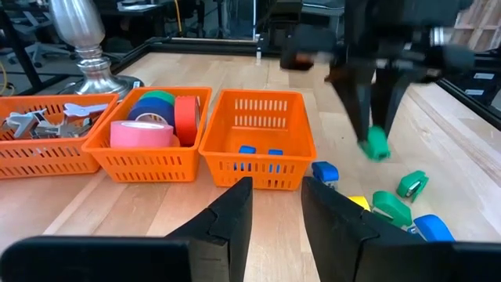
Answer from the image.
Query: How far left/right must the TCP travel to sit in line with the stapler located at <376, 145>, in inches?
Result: It comes to 4.4 inches to the right.
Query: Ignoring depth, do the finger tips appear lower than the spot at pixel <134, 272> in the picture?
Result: No.
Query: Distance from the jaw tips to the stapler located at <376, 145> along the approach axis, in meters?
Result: Approximately 0.139 meters.
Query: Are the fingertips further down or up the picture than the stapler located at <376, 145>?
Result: The fingertips are further down in the picture.
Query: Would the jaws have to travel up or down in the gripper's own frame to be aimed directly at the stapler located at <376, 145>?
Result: It's down.
